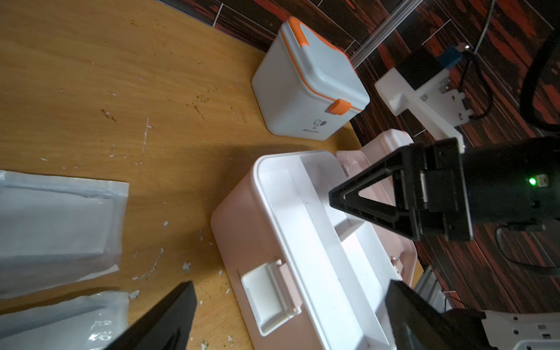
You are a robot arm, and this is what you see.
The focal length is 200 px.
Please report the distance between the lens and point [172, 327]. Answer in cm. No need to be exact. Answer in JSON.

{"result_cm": 7}

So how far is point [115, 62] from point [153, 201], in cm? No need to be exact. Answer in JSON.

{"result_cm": 20}

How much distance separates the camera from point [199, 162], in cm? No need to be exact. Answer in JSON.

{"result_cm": 30}

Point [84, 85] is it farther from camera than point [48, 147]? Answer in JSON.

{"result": true}

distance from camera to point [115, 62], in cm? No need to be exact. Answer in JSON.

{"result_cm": 29}

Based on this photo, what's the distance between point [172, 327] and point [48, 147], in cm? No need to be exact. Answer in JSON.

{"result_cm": 25}

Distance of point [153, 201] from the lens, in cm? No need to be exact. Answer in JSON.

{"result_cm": 24}

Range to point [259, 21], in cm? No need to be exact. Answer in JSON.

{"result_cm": 52}

